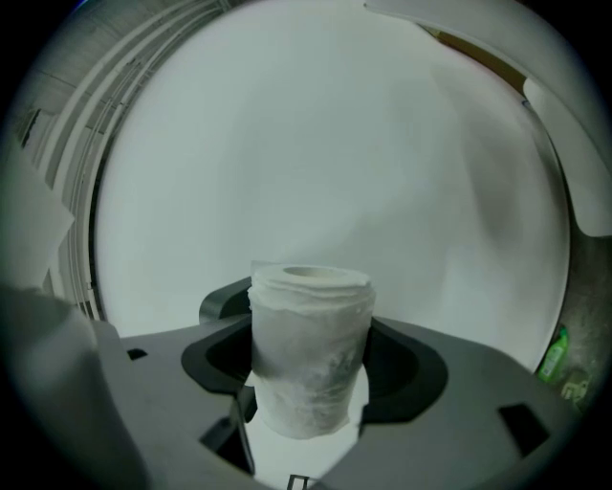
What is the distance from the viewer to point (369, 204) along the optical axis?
0.181 meters

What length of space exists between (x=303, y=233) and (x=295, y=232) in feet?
0.036

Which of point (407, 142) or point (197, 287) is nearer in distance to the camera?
point (407, 142)

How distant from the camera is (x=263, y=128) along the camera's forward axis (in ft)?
0.679

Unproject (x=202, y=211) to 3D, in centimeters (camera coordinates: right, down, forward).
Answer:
(-19.5, -5.9, 22.8)

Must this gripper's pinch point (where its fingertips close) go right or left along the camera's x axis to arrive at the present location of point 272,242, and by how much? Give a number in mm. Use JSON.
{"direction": "left", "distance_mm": 45}

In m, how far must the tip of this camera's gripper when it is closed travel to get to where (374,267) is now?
0.127

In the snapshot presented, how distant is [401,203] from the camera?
174 millimetres

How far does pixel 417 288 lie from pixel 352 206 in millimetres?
150

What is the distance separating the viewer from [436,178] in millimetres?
161

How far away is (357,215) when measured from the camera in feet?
0.606

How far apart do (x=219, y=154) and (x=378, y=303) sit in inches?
14.60

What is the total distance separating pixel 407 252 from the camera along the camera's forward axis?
0.175 metres

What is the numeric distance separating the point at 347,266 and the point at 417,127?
0.252 metres

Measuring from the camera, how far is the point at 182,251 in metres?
0.239

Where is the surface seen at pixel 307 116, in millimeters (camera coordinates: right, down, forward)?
(-1, -212, 193)

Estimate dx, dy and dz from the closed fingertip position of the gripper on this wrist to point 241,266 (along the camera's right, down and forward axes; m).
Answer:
(-0.098, -0.018, 0.108)

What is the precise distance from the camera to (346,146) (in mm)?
183

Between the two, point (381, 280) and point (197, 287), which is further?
point (197, 287)

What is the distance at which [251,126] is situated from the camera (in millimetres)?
211

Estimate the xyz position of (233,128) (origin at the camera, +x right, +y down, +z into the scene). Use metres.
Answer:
(-0.144, -0.225, 0.218)

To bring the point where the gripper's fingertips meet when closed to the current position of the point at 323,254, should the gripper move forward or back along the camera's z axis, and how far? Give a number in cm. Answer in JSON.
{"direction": "forward", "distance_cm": 8.7}

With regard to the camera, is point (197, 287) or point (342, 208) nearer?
point (342, 208)

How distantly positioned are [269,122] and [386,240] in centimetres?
27.2

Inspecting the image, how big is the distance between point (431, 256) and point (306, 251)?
0.593 ft
